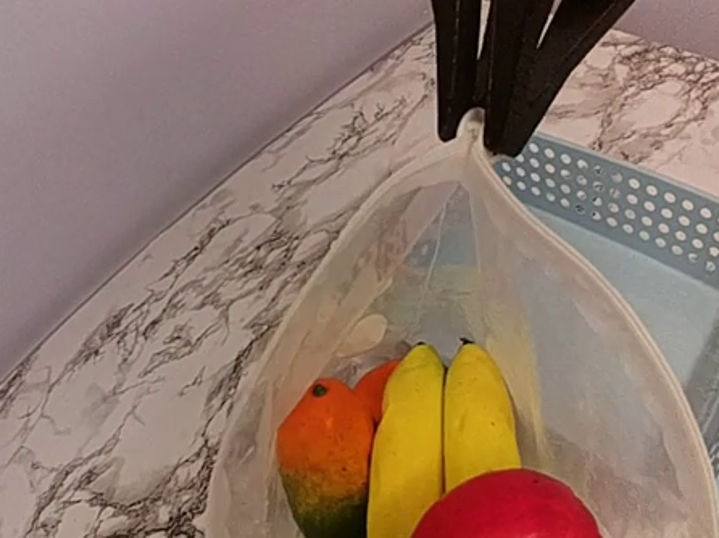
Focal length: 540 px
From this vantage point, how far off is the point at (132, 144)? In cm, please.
It's about 57 centimetres away.
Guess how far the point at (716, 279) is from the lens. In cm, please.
Somewhere near 37 centimetres.
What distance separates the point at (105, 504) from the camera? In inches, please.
That's 16 inches.
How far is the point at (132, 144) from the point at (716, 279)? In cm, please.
My estimate is 59 centimetres.
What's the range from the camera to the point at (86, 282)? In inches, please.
Around 23 inches.
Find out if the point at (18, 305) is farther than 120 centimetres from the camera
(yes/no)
No
